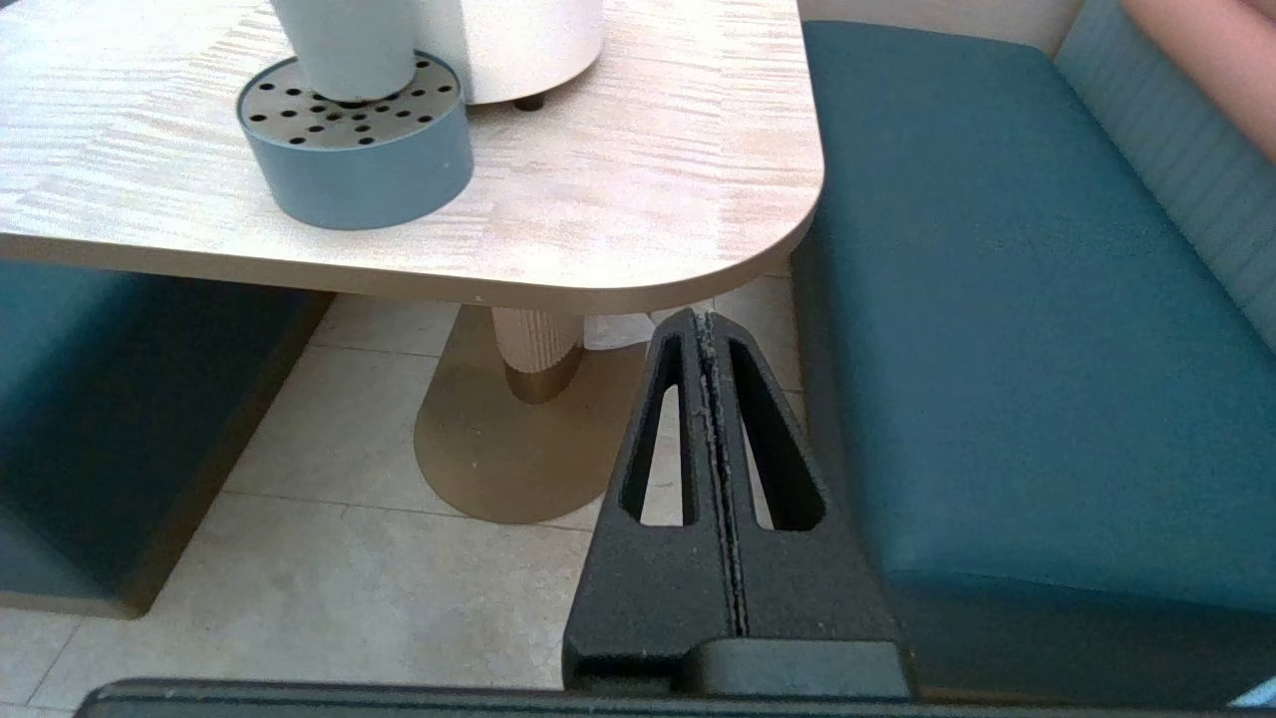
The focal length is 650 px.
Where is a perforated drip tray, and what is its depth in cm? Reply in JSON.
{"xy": [290, 116], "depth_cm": 34.7}
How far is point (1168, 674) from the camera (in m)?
0.649
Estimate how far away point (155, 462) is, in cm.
86.3
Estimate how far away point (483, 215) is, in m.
0.365
